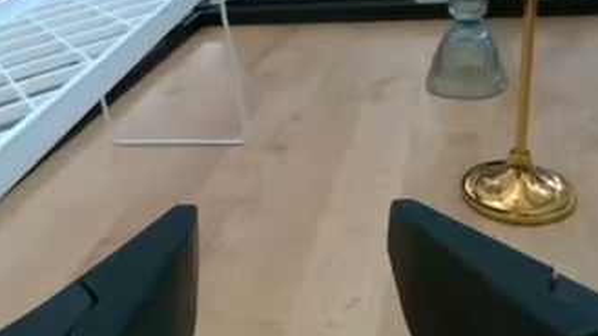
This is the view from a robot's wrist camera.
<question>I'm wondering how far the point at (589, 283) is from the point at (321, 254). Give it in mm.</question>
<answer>140 mm.</answer>
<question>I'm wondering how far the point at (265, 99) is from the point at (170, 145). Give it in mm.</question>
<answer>110 mm.</answer>
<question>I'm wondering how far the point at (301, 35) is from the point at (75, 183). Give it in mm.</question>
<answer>354 mm.</answer>
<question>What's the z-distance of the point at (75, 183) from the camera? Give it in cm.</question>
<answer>45.7 cm.</answer>
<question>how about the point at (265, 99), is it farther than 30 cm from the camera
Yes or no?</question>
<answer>Yes.</answer>
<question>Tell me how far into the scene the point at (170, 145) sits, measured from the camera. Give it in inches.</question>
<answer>19.6 in.</answer>
